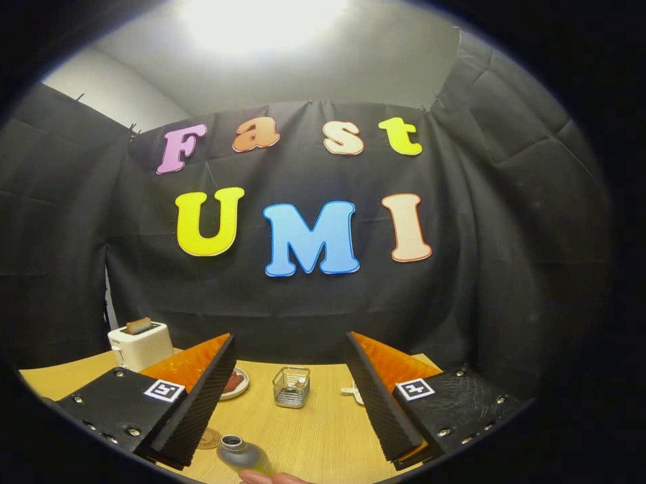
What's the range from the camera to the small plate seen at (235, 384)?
approx. 452 millimetres
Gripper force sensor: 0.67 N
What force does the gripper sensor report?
0.67 N
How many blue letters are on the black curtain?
There is one blue letter.
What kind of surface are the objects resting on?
A light wooden table
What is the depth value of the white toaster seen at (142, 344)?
approx. 388 millimetres
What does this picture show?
A two-jawed gripper reaches over a table with a toaster, a wire basket and a bottle on it, in front of a black curtain with colourful letters spelling "Fast UMI".
